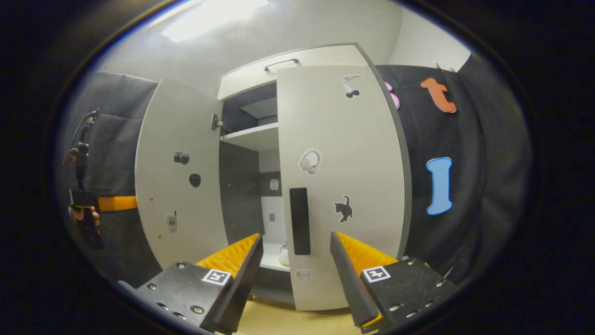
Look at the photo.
How far back from the lens is the spot at <271, 97>? A rough figure will do. Approx. 20 in
How far back from the lens is the spot at <311, 142>? A rough figure will do. Approx. 11 in
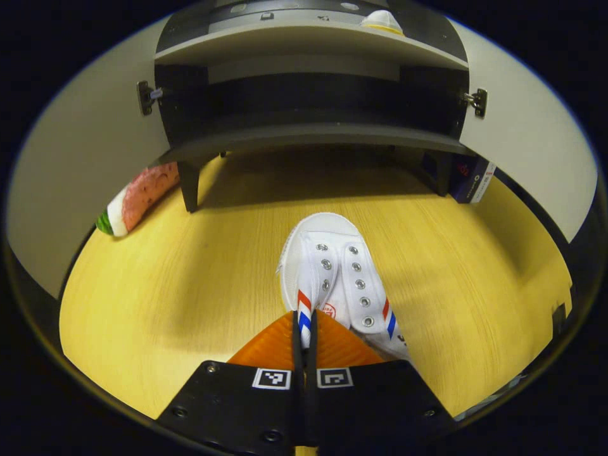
How far back from the lens is the spot at <221, 265>? A rough figure will do. Approx. 9 in
How far back from the lens is the spot at <350, 227>? A rough figure will do. Approx. 8 in
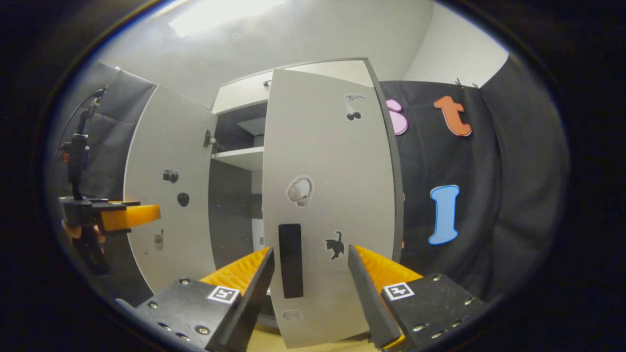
How far back from the lens is the spot at <200, 198>? A rough figure will do. Approx. 16 in
How far back from the lens is the spot at <359, 132>? A rough figure will do. Approx. 11 in
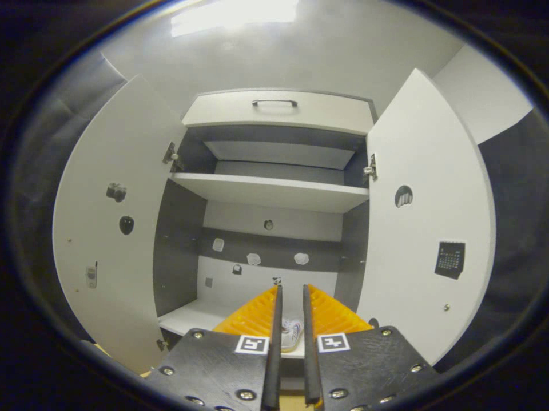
How far back from the lens is the spot at <313, 80>? A rough figure will do. Approx. 42 in
How far back from the lens is the spot at <258, 323>? A rough figure will do. Approx. 3 in
